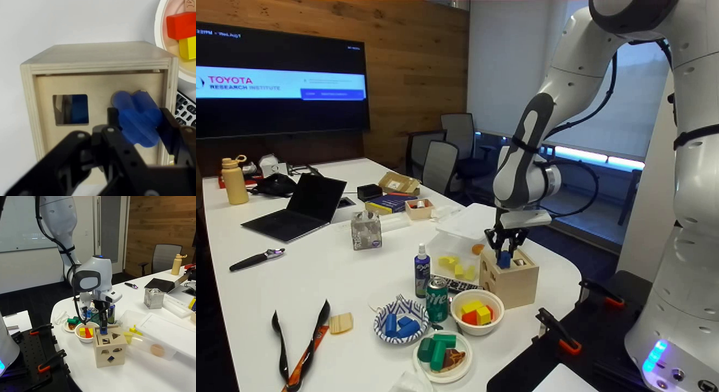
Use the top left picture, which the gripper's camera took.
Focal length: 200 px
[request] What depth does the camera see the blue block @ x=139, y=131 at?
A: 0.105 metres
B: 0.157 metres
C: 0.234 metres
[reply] B
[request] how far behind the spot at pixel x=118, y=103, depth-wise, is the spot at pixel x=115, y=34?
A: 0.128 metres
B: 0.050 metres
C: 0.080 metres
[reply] A
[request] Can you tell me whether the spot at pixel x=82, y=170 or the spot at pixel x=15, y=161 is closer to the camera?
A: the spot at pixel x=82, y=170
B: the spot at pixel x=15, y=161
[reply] A
